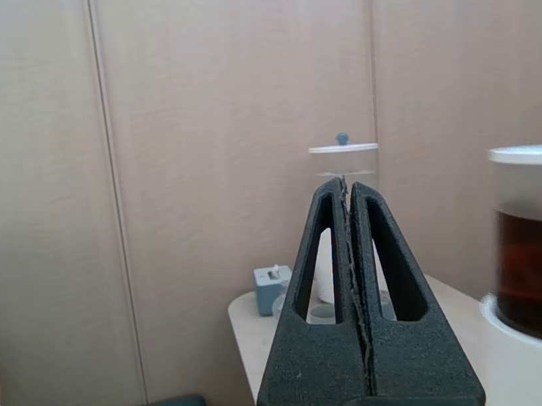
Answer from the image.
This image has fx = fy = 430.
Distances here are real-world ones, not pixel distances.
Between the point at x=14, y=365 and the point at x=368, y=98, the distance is 4.7 feet.
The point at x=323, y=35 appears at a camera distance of 4.7 feet.
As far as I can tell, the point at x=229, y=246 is 4.8 feet from the camera.
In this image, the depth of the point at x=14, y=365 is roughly 4.5 feet.
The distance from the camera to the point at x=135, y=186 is 4.5 feet.
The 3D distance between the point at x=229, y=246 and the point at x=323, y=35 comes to 2.5 feet.
